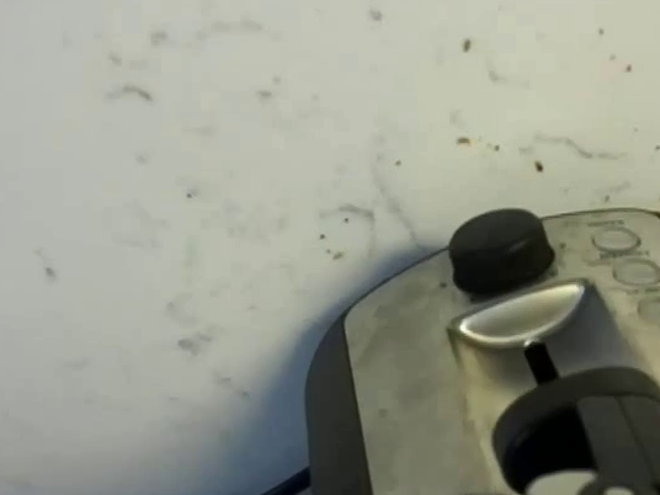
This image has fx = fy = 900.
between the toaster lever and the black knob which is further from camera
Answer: The black knob.
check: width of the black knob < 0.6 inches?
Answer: nope
